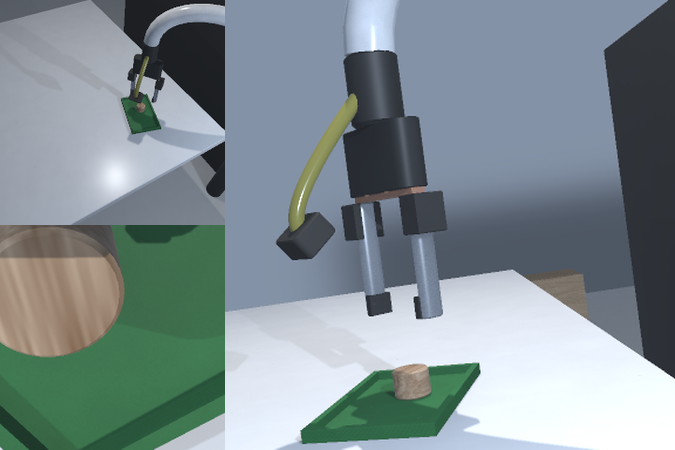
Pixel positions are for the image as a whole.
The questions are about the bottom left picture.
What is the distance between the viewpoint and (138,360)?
19.3 cm

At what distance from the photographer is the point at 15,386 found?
7.64 inches

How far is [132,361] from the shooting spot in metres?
0.193

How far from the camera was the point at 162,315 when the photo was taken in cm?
18.5

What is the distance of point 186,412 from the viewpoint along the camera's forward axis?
197mm

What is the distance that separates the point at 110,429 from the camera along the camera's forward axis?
0.208m

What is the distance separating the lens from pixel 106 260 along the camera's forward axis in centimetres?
14.4

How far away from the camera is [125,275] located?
0.578 feet
